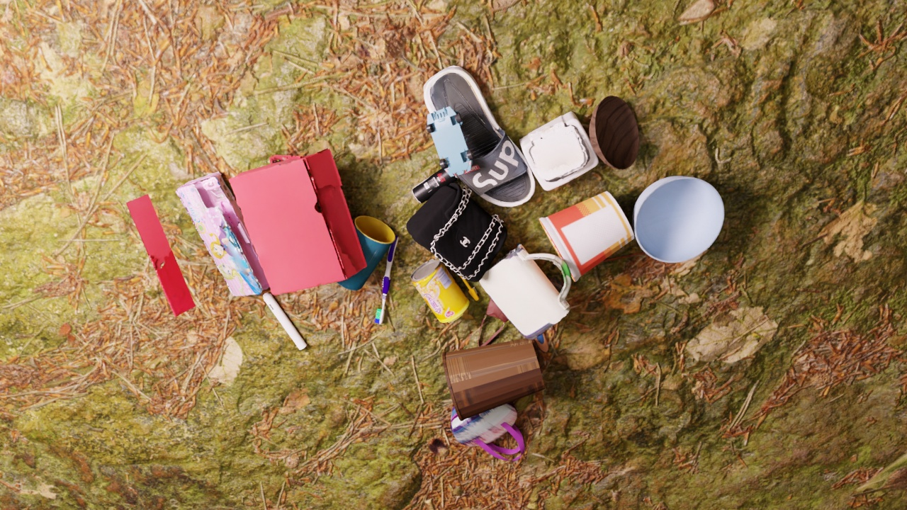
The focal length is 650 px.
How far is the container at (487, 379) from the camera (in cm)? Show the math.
Opposite edges: (449, 387), (539, 364)
Actual size ≈ 17.6 cm
Apparent size = √((539 − 449)² + (387 − 364)²) = 93 px
Depth = focal length × actual size / apparent size = 650 × 17.6 / 93 = 123.0 cm
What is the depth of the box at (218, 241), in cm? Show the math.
Opposite edges: (196, 179), (258, 295)
Actual size ≈ 23.5 cm
Apparent size = √((258 − 196)² + (295 − 179)²) = 132 px
Depth = focal length × actual size / apparent size = 650 × 23.5 / 132 = 115.7 cm
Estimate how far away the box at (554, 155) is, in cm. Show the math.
Opposite edges: (529, 168), (587, 135)
Actual size ≈ 10.9 cm
Apparent size = √((587 − 529)² + (168 − 135)²) = 67 px
Depth = focal length × actual size / apparent size = 650 × 10.9 / 67 = 105.7 cm
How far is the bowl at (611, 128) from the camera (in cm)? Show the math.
Opposite edges: (614, 96), (614, 169)
Actual size ≈ 11.8 cm
Apparent size = 169 − 96 = 73 px
Depth = focal length × actual size / apparent size = 650 × 11.8 / 73 = 105.1 cm
